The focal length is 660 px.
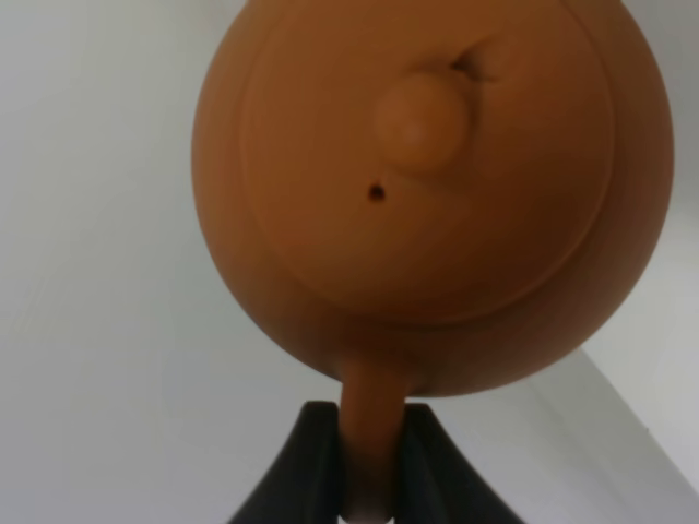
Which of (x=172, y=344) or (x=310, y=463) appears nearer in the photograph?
(x=310, y=463)

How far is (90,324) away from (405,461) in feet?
0.874

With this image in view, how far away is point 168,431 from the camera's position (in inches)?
13.22

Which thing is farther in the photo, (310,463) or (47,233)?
(47,233)

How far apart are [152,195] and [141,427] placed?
11.5 cm

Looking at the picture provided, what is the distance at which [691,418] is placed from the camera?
25.7cm

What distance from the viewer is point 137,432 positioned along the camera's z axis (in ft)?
1.095

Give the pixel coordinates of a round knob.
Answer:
(414,119)

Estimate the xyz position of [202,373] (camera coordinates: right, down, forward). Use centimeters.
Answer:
(-7.3, 5.8, 33.4)

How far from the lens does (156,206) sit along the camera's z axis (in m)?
0.331

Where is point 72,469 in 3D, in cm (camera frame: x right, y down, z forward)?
(-13.6, 10.5, 33.3)

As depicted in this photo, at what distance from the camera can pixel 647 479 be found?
0.295m

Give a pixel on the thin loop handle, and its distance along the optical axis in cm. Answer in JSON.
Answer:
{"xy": [367, 377], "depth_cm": 9.8}

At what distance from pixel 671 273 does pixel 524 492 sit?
0.436ft

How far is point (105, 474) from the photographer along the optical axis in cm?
33.6

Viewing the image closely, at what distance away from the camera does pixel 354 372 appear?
9.9cm

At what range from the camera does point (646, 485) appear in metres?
0.296

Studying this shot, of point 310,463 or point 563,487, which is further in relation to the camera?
point 563,487
